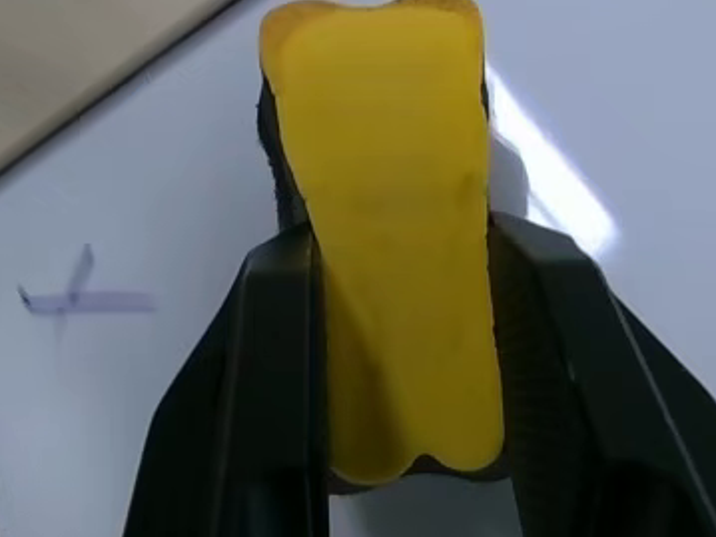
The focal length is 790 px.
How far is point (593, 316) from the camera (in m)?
0.073
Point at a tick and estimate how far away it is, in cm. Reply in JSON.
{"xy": [80, 294], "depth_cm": 16.1}
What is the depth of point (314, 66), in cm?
10.1
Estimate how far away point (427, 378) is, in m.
0.091
